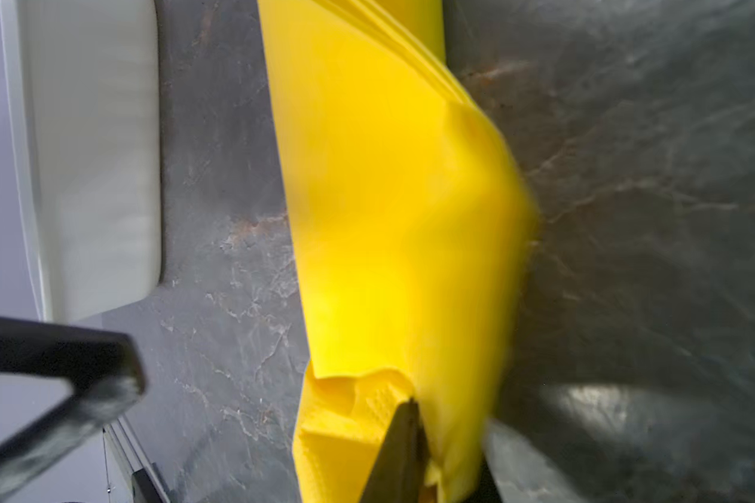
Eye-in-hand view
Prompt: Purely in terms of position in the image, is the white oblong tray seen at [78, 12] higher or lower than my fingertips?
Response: higher

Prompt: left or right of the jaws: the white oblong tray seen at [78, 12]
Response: left

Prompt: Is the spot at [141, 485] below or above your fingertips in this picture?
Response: below

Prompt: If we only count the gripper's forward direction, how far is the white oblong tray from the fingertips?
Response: 180 mm

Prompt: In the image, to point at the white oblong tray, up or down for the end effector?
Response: up

